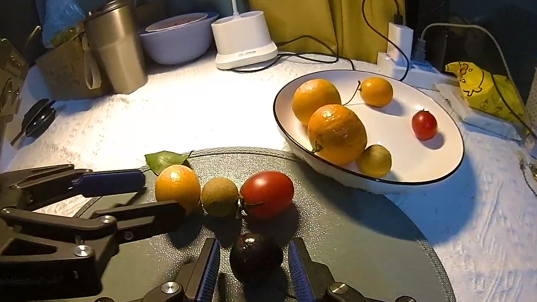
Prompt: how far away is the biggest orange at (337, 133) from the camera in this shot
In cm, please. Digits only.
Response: 13.8

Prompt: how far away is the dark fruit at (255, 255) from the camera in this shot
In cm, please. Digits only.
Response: 11.0

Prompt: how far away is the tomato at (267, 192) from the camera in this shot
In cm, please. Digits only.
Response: 13.1

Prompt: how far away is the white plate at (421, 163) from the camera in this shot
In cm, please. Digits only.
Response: 15.6

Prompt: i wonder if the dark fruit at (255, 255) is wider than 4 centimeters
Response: no

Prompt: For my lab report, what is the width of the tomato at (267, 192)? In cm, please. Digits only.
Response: 3.1

